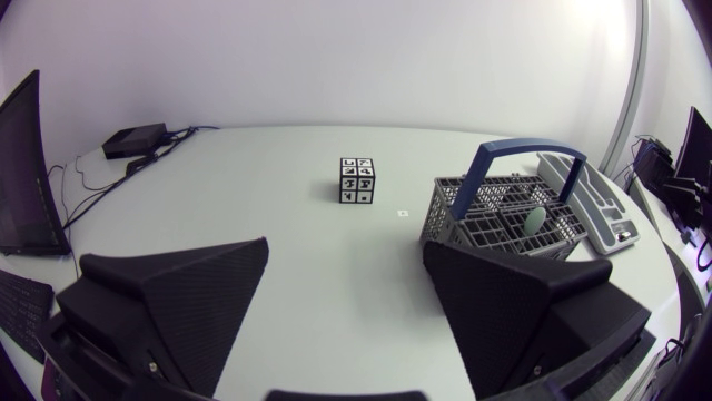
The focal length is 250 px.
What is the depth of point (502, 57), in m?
0.615
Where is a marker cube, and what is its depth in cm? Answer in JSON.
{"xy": [356, 181], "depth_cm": 42.9}
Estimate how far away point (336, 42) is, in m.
0.603
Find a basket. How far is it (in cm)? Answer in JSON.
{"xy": [501, 217], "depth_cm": 26.7}
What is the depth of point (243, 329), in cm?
25.6
